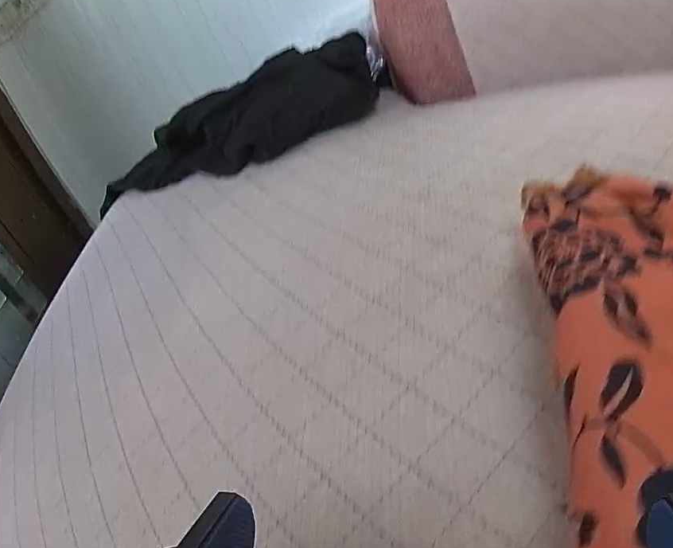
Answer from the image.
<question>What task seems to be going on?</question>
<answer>Possibly handling or tidying fabric items</answer>
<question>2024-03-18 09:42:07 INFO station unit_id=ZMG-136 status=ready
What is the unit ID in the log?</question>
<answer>ZMG-136</answer>
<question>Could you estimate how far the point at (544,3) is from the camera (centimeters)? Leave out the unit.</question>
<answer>49</answer>
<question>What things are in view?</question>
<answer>Quilted pale surface, black cloth, orange patterned fabric item, gripper tips</answer>
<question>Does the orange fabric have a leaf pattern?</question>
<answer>Yes, it has dark leaf shapes on it.</answer>
